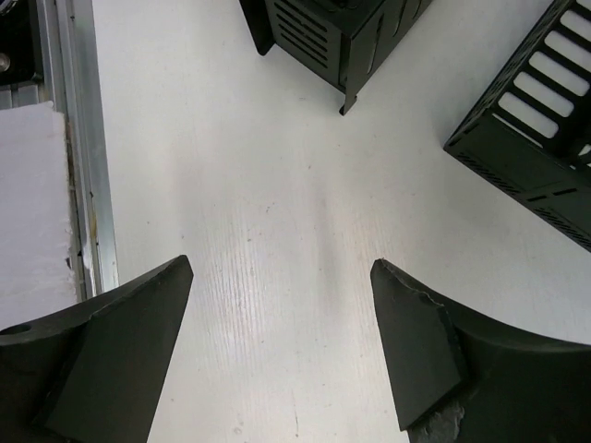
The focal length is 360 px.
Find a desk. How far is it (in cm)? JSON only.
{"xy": [240, 166], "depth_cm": 34.9}
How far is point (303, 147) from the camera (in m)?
0.345
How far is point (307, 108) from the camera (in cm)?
34.7
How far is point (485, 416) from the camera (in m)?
0.064
